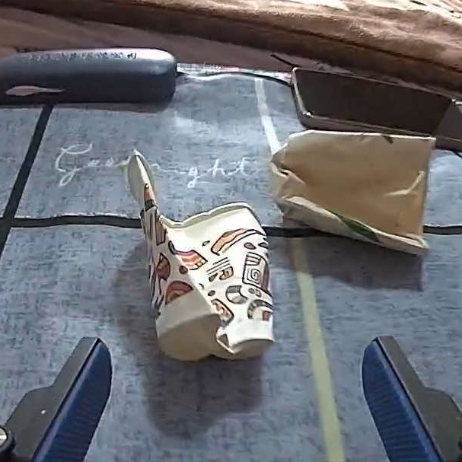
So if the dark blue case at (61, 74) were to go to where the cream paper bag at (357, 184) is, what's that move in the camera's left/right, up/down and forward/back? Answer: 18.7 cm right, 8.5 cm down and 6.6 cm back
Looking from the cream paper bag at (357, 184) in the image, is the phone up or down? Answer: up
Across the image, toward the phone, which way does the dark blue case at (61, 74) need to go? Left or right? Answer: right
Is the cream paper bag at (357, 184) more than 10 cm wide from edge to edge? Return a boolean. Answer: false
